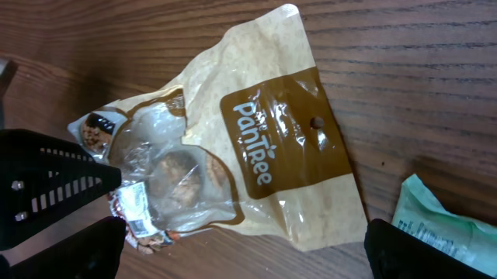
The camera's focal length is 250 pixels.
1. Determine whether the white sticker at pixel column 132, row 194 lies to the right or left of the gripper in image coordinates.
Left
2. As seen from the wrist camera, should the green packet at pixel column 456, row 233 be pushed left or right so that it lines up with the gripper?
Left
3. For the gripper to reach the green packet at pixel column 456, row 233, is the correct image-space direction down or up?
Down
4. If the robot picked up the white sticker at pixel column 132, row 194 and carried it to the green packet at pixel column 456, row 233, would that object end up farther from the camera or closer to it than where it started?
Closer
